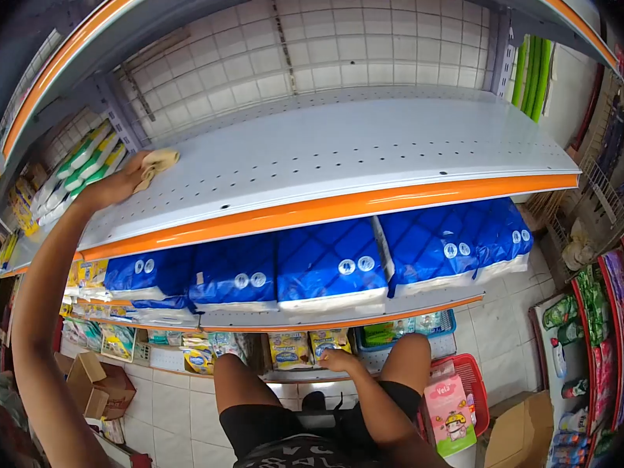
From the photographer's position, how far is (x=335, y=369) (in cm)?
52.0

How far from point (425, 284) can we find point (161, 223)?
0.37 meters

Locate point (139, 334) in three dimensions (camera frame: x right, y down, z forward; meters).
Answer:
(-0.833, 0.489, 0.861)

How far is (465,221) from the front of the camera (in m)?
0.36

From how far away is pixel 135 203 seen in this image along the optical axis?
0.29 meters

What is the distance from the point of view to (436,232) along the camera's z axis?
0.35 meters

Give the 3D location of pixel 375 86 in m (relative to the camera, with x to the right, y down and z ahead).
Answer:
(0.130, -0.302, 0.409)

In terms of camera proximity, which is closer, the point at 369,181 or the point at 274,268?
the point at 369,181

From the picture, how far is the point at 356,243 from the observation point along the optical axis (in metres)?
0.36

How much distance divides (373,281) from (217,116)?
449 mm

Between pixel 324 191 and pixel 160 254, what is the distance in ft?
0.85

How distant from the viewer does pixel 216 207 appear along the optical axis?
0.806 ft

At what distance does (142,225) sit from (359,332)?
2.478 ft

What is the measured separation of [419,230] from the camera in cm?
35.3

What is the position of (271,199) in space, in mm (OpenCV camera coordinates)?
(-41, -34, 237)

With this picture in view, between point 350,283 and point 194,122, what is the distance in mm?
466

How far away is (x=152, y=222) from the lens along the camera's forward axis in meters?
0.25

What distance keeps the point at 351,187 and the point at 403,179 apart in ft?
0.18

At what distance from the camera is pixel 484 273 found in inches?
13.29
